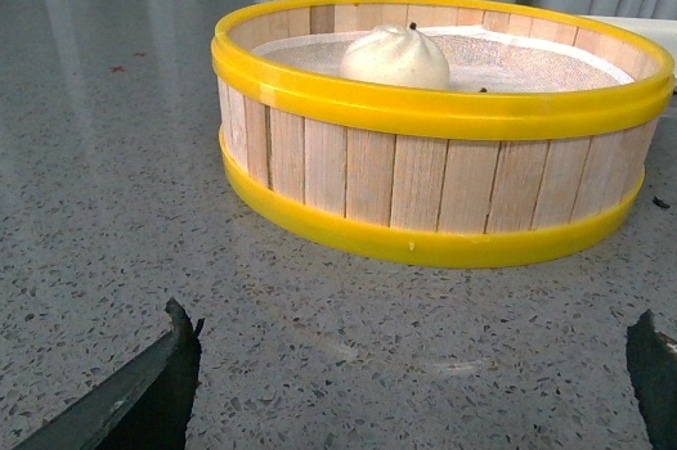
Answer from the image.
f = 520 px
As viewed by the camera, the gripper fingers sit, relative to the yellow-rimmed steamer basket at [439, 180], on the left.
Looking at the image, the yellow-rimmed steamer basket at [439, 180] is positioned relative to the bun at [394, 57] in this vertical direction: down.
